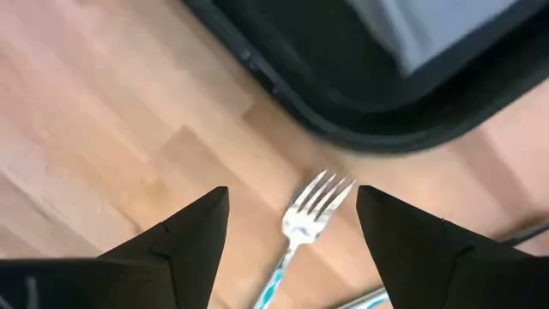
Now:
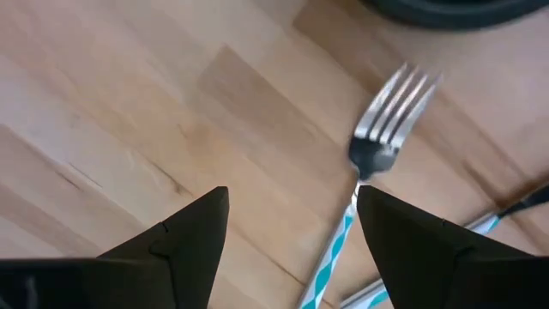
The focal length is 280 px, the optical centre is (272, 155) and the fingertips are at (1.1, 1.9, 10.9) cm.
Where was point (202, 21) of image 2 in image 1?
[167, 105]
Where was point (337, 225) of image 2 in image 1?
[269, 278]
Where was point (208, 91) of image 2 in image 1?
[168, 158]
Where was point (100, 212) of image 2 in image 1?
[65, 239]
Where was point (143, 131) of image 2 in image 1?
[110, 181]
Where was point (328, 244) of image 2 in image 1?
[262, 291]
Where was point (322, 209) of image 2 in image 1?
[258, 263]
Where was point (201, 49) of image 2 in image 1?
[164, 125]
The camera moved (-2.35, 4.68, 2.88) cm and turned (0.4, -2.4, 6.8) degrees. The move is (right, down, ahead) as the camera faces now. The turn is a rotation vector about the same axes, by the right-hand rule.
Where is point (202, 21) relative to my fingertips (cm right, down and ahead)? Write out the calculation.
Match in image 1: (167, 105)
Lens distortion: small
With the camera's turn undone = (167, 105) rotated by (-0.4, 2.4, -6.8) degrees = (175, 120)
Disparity in y = 120 - 21 = 99 px
Pixels from centre = 120 - 155 = -35 px
Depth = (focal length · move down - pixels from centre · move ahead) / disparity = (280 · 4.68 - (-35) · 2.88) / 99 = (1310.4 - (-100.8)) / 99 = 1411.2 / 99 = 14.3 cm
Right of the camera = (x - centre x) · depth / focal length = (202 - 272) · 14.3 / 280 = -3.6 cm
Down from the camera = (y - centre y) · depth / focal length = (21 - 155) · 14.3 / 280 = -6.8 cm
From the fingertips = (right, down, depth) - fingertips = (-3.6, -6.8, 14.3) - (1.1, 1.9, 10.9) = (-4.7, -8.7, 3.4) cm
If I closed now, would that point be between the fingertips? no
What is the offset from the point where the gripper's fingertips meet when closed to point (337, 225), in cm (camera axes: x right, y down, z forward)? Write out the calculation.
Match in image 1: (269, 278)
Lens distortion: small
With the camera's turn undone = (269, 278) rotated by (-0.4, 2.4, -6.8) degrees = (295, 279)
Disparity in y = 279 - 225 = 54 px
Pixels from centre = 279 - 155 = 124 px
Depth = (focal length · move down - pixels from centre · move ahead) / disparity = (280 · 4.68 - 124 · 2.88) / 54 = (1310.4 - 357.12) / 54 = 953.28 / 54 = 17.7 cm
Right of the camera = (x - centre x) · depth / focal length = (337 - 272) · 17.7 / 280 = 4.1 cm
Down from the camera = (y - centre y) · depth / focal length = (225 - 155) · 17.7 / 280 = 4.4 cm
From the fingertips = (right, down, depth) - fingertips = (4.1, 4.4, 17.7) - (1.1, 1.9, 10.9) = (3.0, 2.5, 6.8) cm
If I closed now, would that point be between the fingertips? no
